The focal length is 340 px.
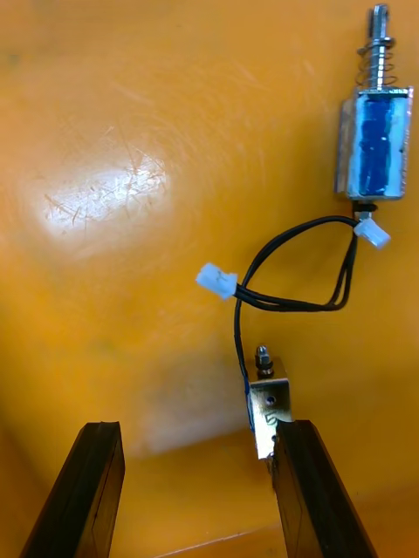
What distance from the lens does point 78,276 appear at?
120 mm

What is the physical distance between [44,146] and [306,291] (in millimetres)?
100

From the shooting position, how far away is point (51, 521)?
0.224 ft

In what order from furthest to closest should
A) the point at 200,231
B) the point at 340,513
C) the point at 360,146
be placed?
the point at 200,231, the point at 360,146, the point at 340,513

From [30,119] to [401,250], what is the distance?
0.128 m

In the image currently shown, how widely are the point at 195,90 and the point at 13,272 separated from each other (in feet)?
0.286

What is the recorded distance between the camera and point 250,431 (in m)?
0.132

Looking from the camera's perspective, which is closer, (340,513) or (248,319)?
(340,513)

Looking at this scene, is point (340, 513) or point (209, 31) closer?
point (340, 513)

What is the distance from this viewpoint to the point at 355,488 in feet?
0.447

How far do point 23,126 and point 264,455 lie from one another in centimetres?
13.4

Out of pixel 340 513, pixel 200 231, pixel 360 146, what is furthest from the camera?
pixel 200 231

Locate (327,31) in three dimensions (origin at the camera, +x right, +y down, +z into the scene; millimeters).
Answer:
(37, -70, 100)

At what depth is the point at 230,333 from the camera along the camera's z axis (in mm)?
123

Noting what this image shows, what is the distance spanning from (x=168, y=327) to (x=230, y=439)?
0.053 metres

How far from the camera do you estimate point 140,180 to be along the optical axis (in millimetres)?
111

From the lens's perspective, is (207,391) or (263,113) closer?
(263,113)

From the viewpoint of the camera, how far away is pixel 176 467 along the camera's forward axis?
0.138 m

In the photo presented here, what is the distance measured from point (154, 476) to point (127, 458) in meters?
0.013

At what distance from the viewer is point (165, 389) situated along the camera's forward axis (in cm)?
12.9

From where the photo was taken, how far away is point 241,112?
10.6cm

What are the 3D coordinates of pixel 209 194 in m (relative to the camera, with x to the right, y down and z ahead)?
(0.003, -0.025, 0.112)

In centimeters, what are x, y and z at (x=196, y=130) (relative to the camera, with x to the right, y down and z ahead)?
(-0.1, -4.4, 10.7)
